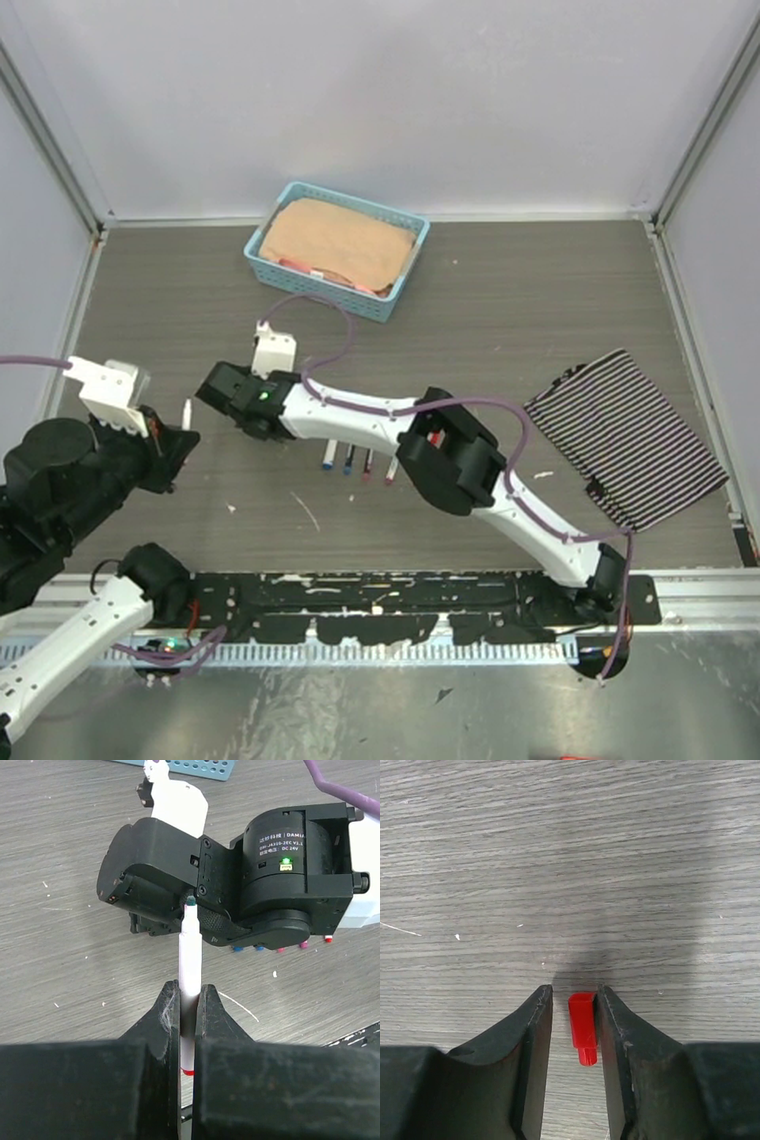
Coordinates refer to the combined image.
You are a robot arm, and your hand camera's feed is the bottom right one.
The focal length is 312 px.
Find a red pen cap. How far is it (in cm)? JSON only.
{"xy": [582, 1024], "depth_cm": 14.3}
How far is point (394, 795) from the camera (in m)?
0.16
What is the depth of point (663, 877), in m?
0.14
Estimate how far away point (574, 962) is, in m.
0.15
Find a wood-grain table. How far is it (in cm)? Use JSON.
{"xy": [447, 856], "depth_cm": 15.7}
